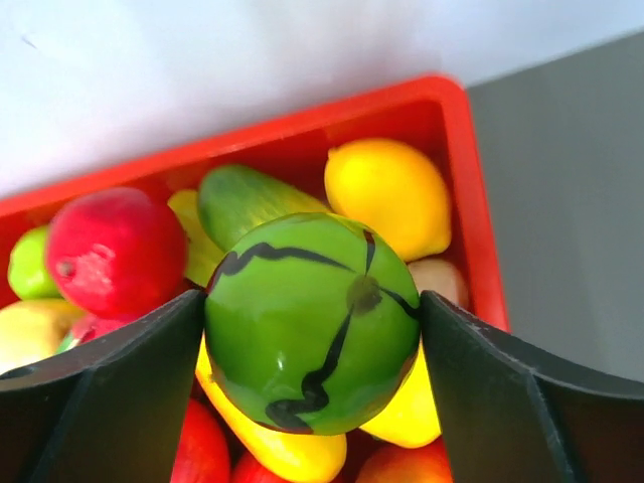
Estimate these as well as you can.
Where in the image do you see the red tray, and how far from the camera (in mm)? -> (x=458, y=131), 198mm
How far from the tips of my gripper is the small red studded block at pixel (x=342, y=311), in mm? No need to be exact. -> no small red studded block visible
